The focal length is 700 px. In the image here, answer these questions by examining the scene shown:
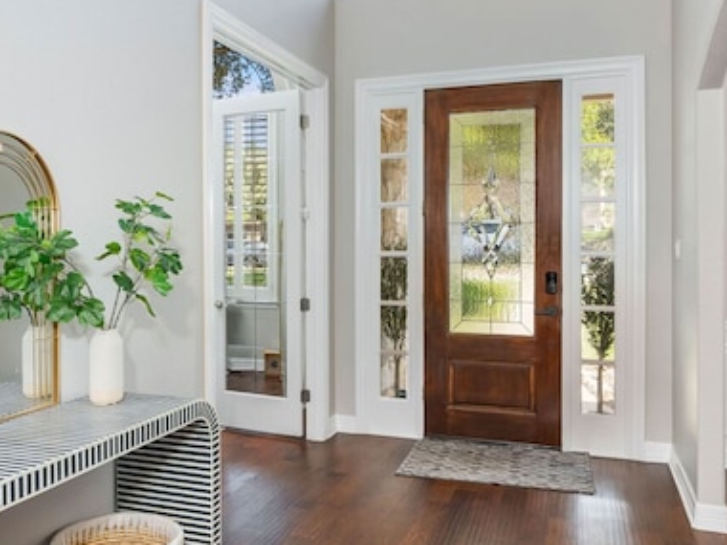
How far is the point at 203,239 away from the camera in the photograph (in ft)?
9.93

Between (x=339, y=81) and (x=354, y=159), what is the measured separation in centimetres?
55

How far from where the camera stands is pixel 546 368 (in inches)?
173

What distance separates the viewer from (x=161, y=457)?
235 centimetres

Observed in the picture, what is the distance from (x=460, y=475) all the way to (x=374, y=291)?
4.42 ft

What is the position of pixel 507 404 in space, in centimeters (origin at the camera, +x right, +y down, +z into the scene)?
(90, 82, 445)

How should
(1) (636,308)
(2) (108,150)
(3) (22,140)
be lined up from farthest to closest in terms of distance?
(1) (636,308)
(2) (108,150)
(3) (22,140)

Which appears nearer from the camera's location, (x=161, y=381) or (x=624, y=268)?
(x=161, y=381)

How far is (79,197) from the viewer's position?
2308 mm

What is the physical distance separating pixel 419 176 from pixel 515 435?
174cm

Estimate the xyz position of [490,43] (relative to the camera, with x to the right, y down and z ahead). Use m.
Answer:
(0.79, -1.44, 4.43)

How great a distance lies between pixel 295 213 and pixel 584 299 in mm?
1851

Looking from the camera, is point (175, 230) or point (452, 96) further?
point (452, 96)

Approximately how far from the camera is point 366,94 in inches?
184

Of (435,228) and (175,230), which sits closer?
(175,230)

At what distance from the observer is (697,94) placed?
320 cm

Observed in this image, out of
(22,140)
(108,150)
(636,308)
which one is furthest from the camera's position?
(636,308)

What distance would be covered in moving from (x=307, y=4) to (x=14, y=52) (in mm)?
2471

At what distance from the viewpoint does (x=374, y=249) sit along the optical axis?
466cm

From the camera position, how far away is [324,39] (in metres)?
4.48

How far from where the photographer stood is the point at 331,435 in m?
4.58

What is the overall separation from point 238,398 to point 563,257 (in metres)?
2.28

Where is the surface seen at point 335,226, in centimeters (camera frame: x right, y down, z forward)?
(-19, -31, 468)
